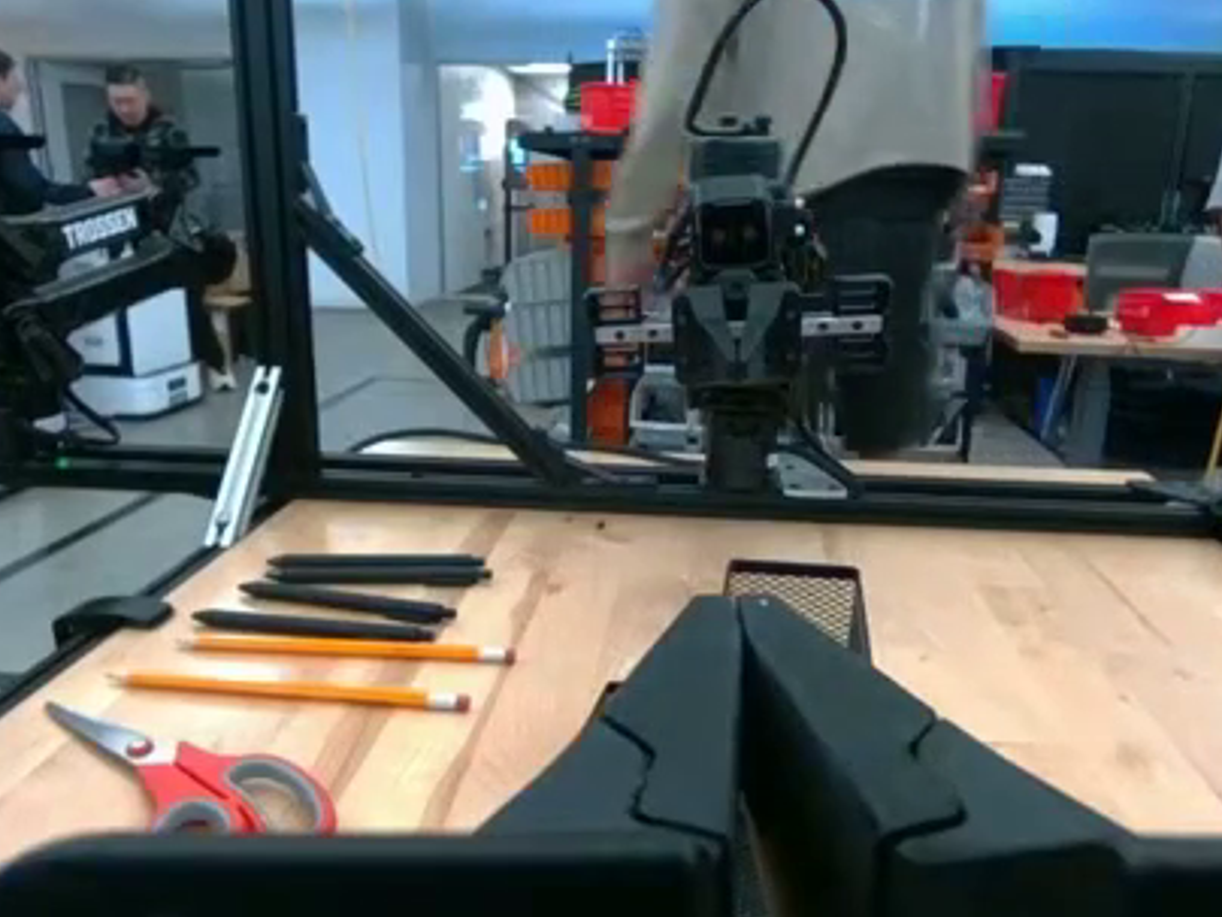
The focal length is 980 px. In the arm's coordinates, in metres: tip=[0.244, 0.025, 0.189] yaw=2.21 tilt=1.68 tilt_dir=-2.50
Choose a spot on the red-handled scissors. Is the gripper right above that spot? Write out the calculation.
Red-handled scissors: pixel (195, 779)
Spot straight below the gripper: below the picture
Error right in the picture ≈ -0.188 m
Error up in the picture ≈ 0.253 m
Picture right, in the arm's axes = (cos(yaw), sin(yaw)) = (cos(2.21), sin(2.21)) = (-0.597, 0.803)
Picture up, in the arm's axes = (-sin(yaw), cos(yaw)) = (-0.803, -0.597)
Move = error right × picture right + error up × picture up = -0.188 × (-0.597, 0.803) + 0.253 × (-0.803, -0.597) = (-0.091, -0.302) m
New position = tip + move = (0.244, 0.025) + (-0.091, -0.302) = (0.153, -0.277) m
Length of the move = √((-0.091)² + (-0.302)²) = 0.315 m
Lined up (within 0.02 m)? 0.315 ≥ 0.02, so no
